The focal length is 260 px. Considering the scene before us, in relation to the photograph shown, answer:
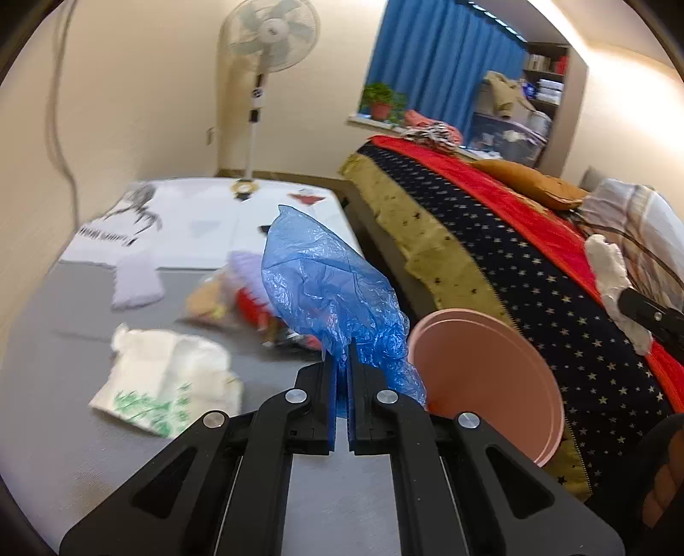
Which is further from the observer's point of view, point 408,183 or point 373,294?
point 408,183

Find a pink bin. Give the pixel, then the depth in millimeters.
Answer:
(492, 377), 359 millimeters

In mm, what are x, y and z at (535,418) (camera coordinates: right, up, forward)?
(279, -199, 263)

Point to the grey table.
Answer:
(64, 377)

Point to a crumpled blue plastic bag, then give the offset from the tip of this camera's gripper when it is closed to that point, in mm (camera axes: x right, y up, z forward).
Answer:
(329, 295), offset (-5, 28, -21)

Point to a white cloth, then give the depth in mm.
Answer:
[137,287], 229 mm

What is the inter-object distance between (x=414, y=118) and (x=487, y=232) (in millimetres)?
1789

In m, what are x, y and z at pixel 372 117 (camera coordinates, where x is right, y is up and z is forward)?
(0.216, 1.157, 1.621)

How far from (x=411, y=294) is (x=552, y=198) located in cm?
64.6

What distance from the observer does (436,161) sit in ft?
2.165

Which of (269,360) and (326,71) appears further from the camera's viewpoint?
(326,71)

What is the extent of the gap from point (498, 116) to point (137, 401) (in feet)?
8.651

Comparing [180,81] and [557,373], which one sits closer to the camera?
[557,373]

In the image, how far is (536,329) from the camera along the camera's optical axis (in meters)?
0.314

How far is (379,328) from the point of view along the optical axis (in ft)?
0.398

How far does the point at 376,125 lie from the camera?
1433 mm

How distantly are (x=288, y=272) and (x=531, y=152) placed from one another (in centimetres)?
263.3

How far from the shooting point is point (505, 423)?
0.319 meters

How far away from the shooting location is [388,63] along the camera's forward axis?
160.6cm

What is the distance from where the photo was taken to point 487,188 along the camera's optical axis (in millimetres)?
511

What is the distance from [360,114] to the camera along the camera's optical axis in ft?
5.144

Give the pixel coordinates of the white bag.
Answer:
(611,282)
